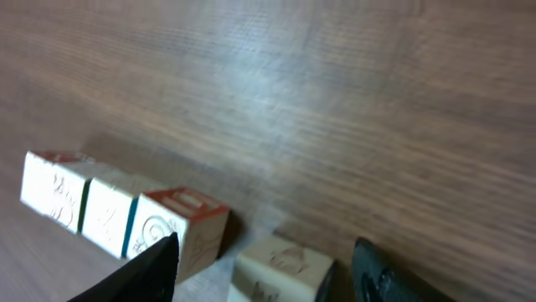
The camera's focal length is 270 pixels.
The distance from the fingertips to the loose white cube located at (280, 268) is 8 millimetres.
